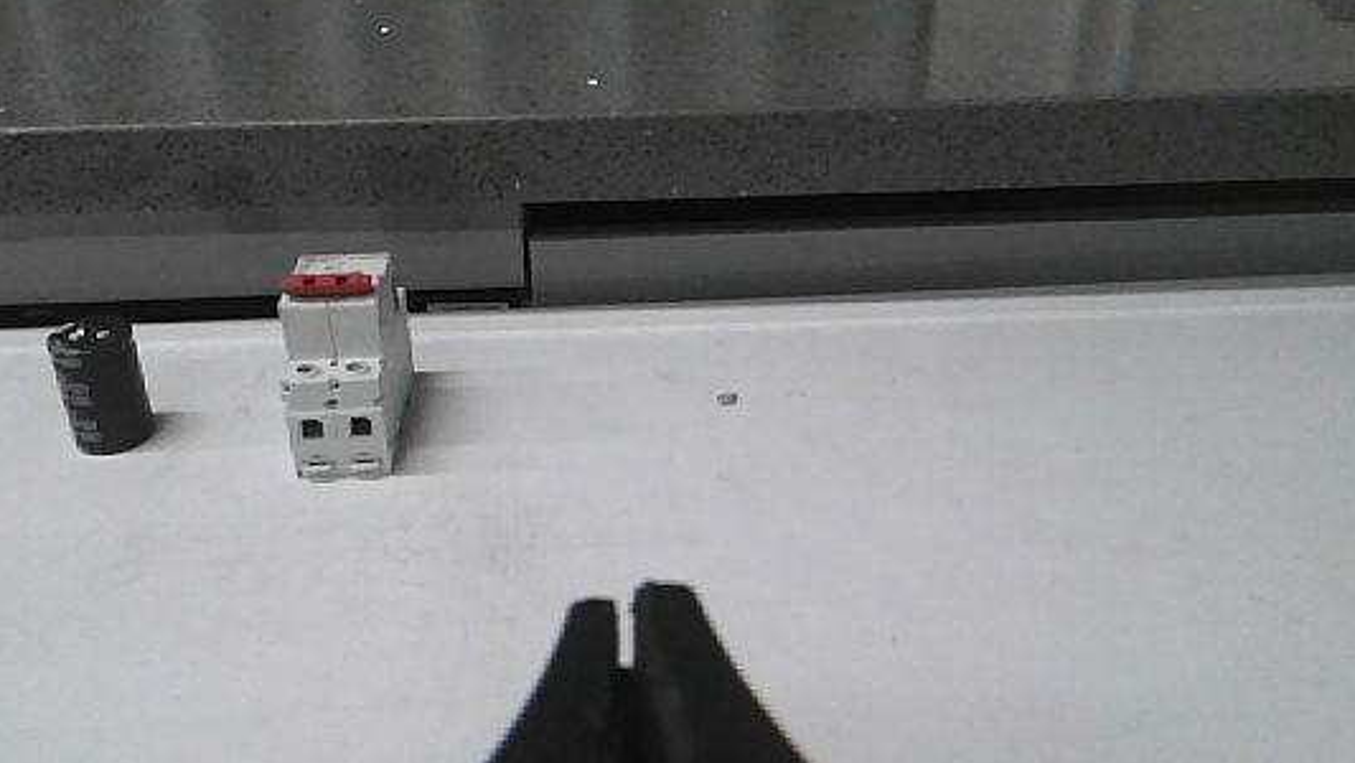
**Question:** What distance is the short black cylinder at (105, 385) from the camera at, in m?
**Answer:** around 0.472 metres

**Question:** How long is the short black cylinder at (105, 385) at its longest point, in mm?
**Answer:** around 53 millimetres

